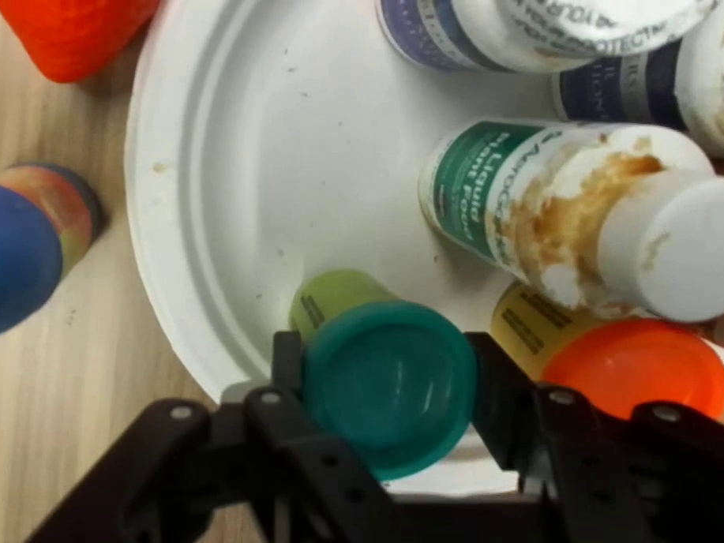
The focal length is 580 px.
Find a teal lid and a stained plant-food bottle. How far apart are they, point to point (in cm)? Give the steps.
Teal lid: pixel (389, 387), depth ≈ 15.3 cm
Stained plant-food bottle: pixel (559, 206), depth ≈ 11.7 cm
Difference in the image plane ≈ 5.1 cm
Depth difference = 15.3 − 11.7 = 3.6 cm
Straight-line distance = √(difference in the image plane² + depth difference²) = √(5.1² + 3.6²) = 6.2 cm
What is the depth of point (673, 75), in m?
0.133
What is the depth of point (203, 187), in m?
0.172
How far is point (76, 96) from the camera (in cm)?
17.4
